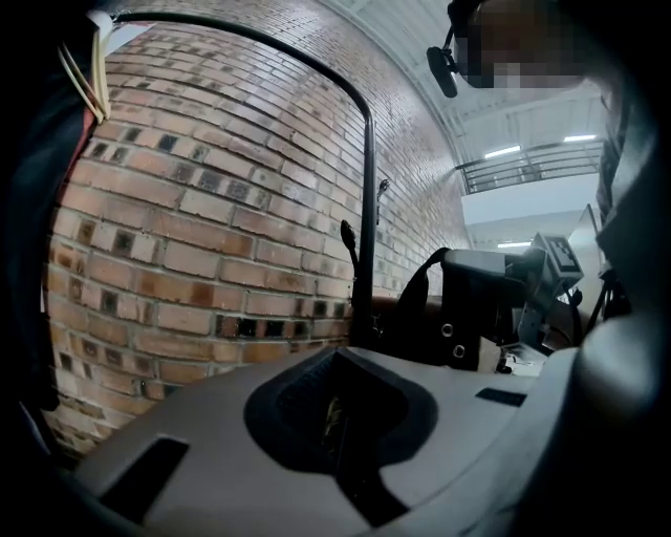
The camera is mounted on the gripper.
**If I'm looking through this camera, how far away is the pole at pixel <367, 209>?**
I'd estimate 9.6 inches.

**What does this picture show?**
A fisheye view past a grey surface with a dark recess shows a brick wall, a curved black pole, some dark equipment, and a person with a blurred-out face at the upper right.

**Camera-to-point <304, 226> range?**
Looks like 16.8 inches.

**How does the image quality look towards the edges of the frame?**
Dark, with strong fisheye distortion.

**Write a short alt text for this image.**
Wide-angle view of a brick wall and a black pole behind a grey machine-like surface.

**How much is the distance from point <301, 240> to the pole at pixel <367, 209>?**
approx 9.0 inches

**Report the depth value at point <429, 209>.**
It's roughly 43.2 inches from the lens.

